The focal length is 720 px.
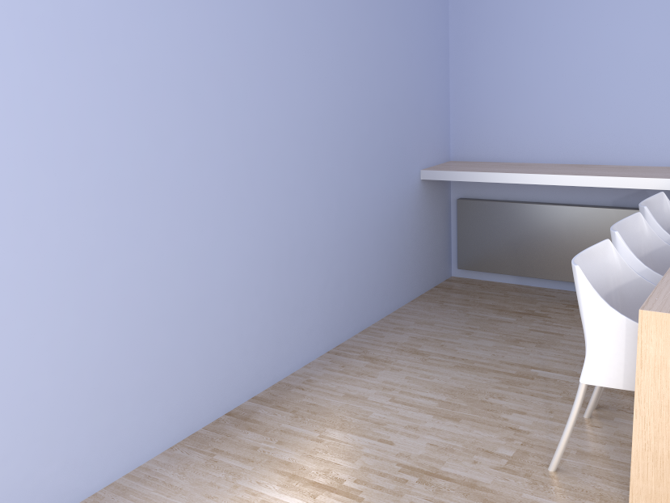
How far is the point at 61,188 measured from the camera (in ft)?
7.99

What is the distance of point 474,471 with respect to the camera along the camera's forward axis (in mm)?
2710

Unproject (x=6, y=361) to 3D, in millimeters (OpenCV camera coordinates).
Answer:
(-1072, 357, 2324)

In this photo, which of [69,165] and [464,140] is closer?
[69,165]

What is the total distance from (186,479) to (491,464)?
3.84ft

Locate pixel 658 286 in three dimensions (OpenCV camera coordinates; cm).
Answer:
(110, 12, 246)

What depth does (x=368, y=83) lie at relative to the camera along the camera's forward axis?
13.2 ft

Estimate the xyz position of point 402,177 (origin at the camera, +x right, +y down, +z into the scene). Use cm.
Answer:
(42, -46, 446)

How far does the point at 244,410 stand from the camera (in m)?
3.29

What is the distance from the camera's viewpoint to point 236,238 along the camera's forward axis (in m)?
3.21

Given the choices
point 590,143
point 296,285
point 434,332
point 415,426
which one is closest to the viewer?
point 415,426

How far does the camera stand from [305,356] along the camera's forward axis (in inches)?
148

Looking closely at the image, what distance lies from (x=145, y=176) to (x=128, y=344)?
2.13 ft

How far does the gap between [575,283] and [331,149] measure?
5.36ft

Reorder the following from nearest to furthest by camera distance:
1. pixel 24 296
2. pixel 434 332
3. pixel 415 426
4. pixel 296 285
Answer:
pixel 24 296, pixel 415 426, pixel 296 285, pixel 434 332

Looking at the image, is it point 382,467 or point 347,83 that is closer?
point 382,467

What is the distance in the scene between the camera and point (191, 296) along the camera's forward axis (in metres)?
3.01

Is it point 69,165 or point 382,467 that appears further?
point 382,467

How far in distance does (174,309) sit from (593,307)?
1.61 meters

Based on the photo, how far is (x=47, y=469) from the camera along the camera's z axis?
2497mm

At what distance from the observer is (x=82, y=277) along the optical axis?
254 cm

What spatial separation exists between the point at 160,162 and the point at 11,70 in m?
0.68

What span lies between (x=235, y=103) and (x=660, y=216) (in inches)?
89.2
